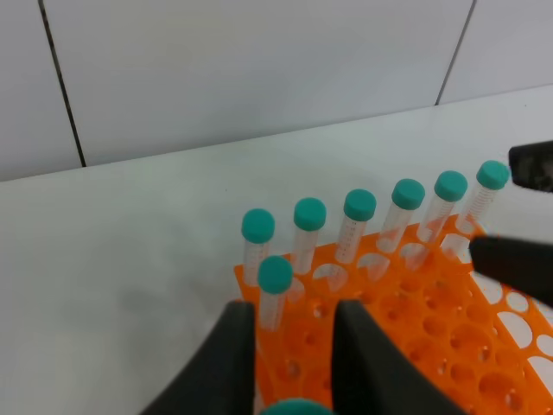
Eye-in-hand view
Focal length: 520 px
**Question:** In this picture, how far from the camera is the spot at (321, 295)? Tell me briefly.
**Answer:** Maybe 394 mm.

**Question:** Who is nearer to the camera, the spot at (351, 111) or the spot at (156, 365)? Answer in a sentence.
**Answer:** That's the spot at (156, 365).

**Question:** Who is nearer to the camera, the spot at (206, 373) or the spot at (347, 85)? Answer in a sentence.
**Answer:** The closer one is the spot at (206, 373).

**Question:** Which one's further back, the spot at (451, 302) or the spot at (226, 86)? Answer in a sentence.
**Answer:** It's the spot at (226, 86).

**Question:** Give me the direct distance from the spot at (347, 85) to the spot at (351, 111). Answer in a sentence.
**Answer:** I'd say 38 mm.

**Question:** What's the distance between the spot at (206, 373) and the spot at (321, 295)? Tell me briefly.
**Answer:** Looks like 317 mm.

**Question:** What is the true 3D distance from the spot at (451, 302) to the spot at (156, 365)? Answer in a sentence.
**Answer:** My estimate is 224 mm.

